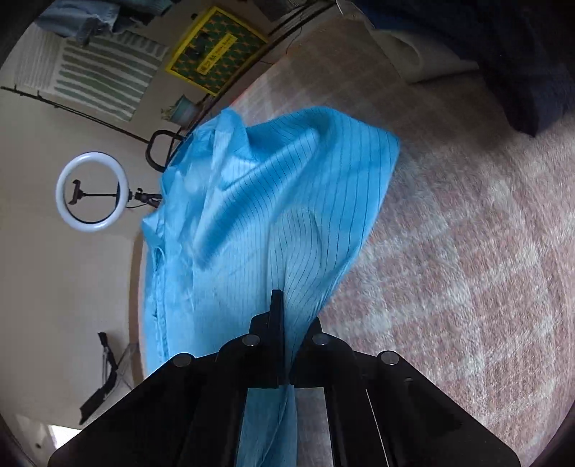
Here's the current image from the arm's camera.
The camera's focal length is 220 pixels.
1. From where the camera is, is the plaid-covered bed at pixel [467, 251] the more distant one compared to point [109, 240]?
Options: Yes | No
No
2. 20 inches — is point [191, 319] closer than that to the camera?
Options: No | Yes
Yes
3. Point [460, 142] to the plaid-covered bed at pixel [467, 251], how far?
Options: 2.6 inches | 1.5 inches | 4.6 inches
2.6 inches
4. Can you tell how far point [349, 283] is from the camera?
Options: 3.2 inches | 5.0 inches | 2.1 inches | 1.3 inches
5.0 inches
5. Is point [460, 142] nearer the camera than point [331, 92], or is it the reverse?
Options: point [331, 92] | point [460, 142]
point [460, 142]
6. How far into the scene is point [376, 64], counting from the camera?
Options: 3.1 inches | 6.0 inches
6.0 inches
